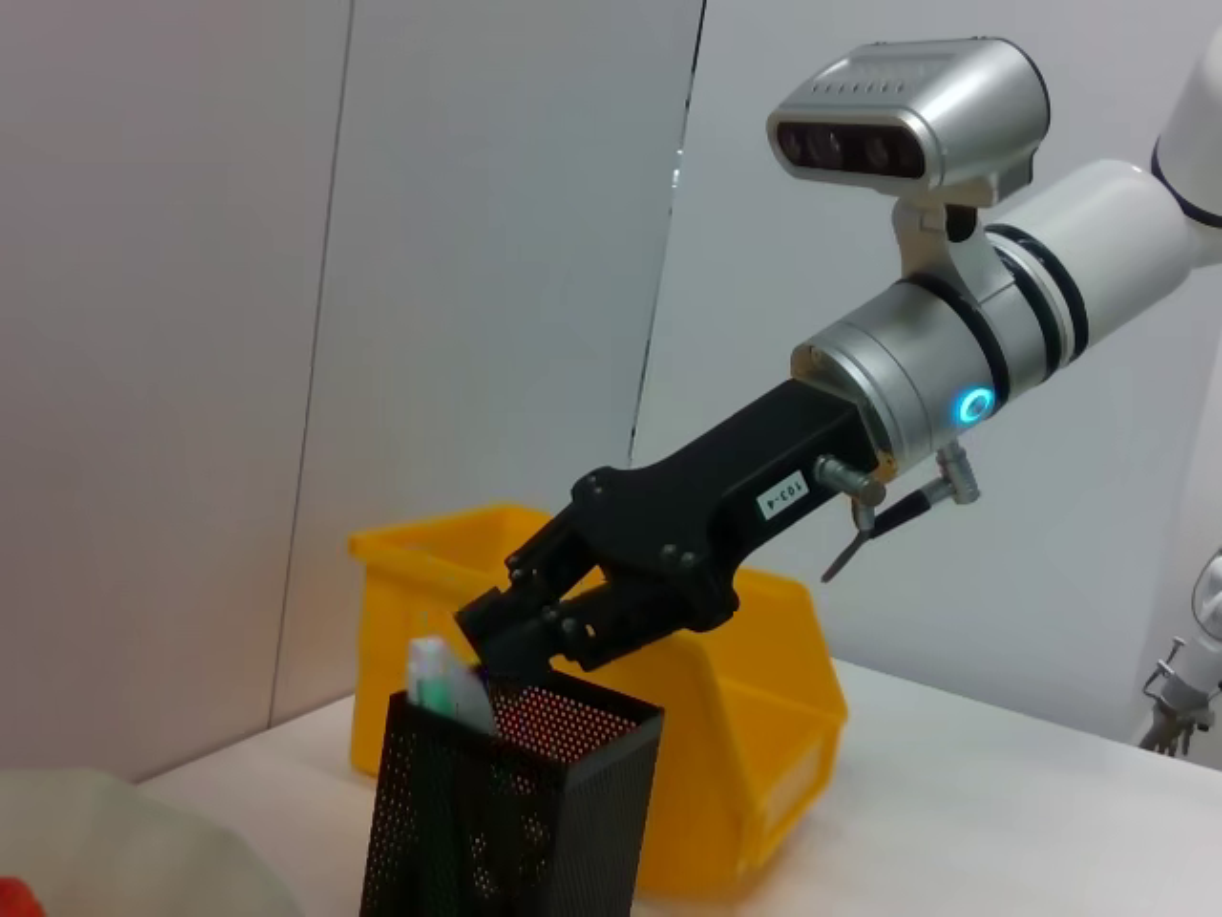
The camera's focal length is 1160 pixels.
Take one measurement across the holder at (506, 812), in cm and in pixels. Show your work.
True span ≈ 9.6 cm
Opposite edges: (378, 783), (645, 819)
Apparent span = √((645 − 378)² + (819 − 783)²) = 269 px
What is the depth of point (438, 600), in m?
0.527
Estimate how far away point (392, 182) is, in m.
0.606
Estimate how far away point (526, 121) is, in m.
0.710
